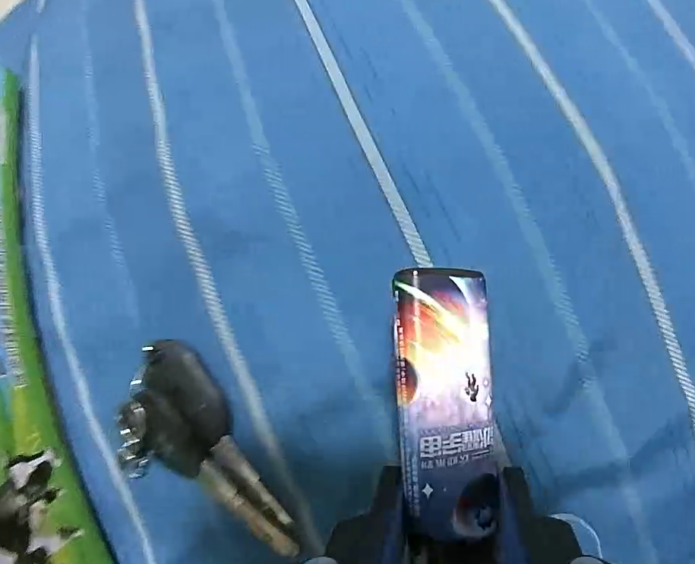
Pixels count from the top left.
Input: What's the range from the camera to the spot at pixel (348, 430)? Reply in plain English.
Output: I'd estimate 13.1 cm.
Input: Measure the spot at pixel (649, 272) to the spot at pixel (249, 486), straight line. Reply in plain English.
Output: The distance is about 14.0 cm.
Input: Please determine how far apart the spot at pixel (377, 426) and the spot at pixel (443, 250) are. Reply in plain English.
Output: Approximately 5.5 cm.
